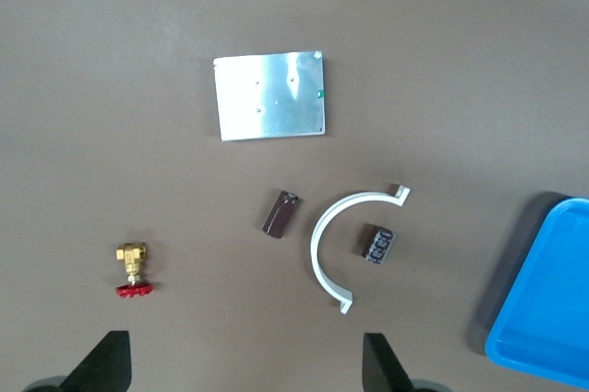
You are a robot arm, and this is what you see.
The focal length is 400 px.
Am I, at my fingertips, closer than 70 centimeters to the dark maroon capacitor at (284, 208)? Yes.
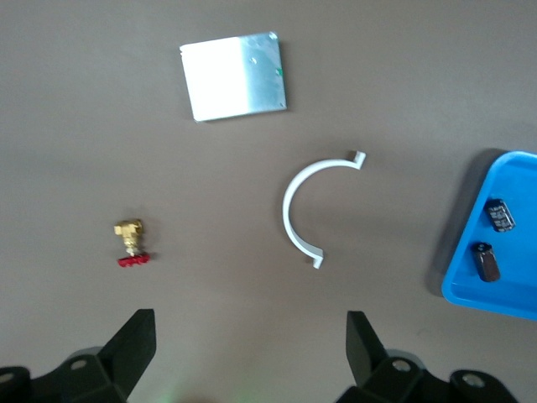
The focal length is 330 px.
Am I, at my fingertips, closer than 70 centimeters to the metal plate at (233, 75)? Yes.
